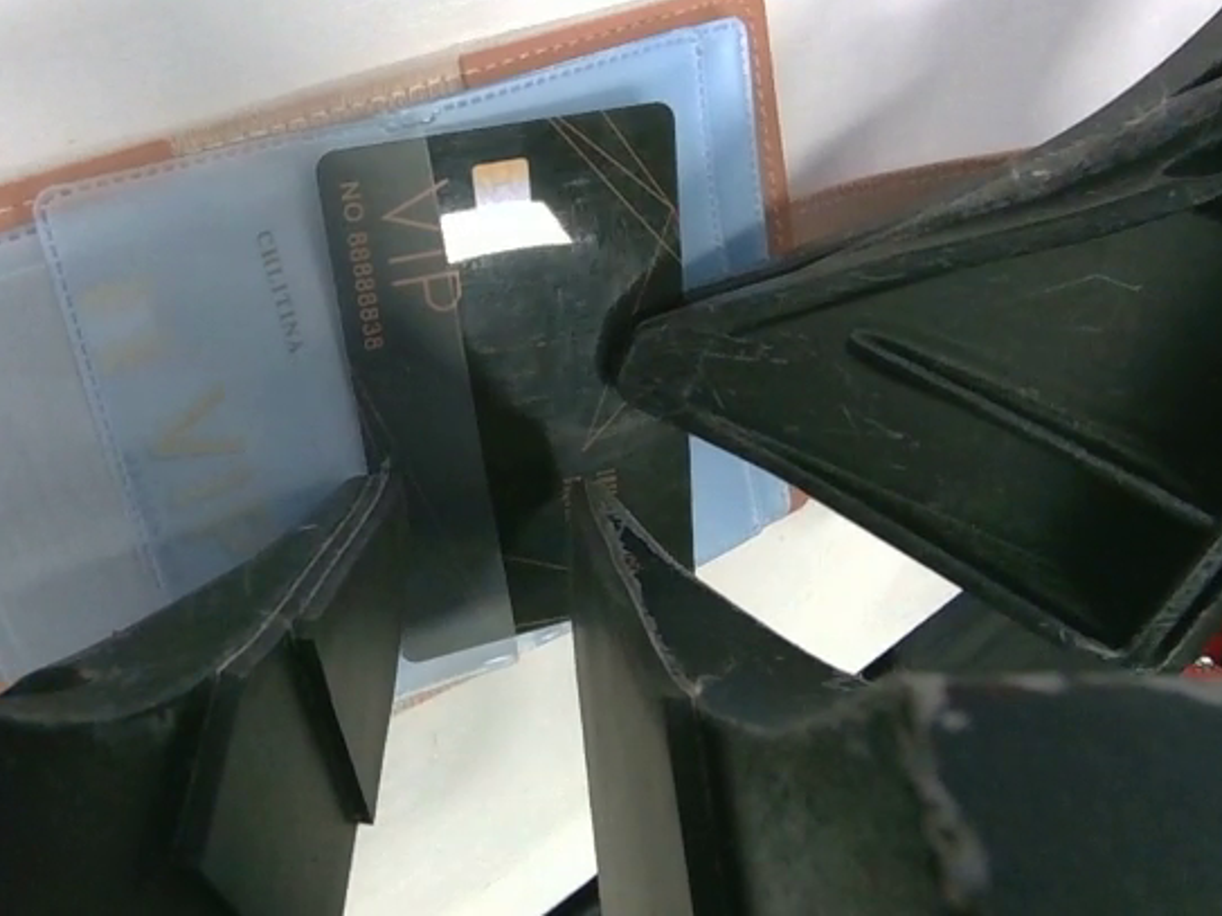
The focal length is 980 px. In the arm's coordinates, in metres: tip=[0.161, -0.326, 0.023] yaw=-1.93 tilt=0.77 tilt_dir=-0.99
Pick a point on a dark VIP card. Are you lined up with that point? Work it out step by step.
Dark VIP card: pixel (502, 228)
Going straight down, the gripper lands at: (459, 478)
Error right in the image ≈ 0.008 m
Error up in the image ≈ 0.039 m
Image right, in the arm's axes = (cos(yaw), sin(yaw)) = (cos(-1.93), sin(-1.93)) = (-0.352, -0.936)
Image up, in the arm's axes = (-sin(yaw), cos(yaw)) = (0.936, -0.352)
Move = error right × image right + error up × image up = 0.008 × (-0.352, -0.936) + 0.039 × (0.936, -0.352) = (0.034, -0.021) m
Goal = tip + move = (0.161, -0.326) + (0.034, -0.021) = (0.195, -0.347) m
Length of the move = √(0.034² + (-0.021)²) = 0.040 m
Lined up (within 0.02 m)? 0.040 ≥ 0.02, so no
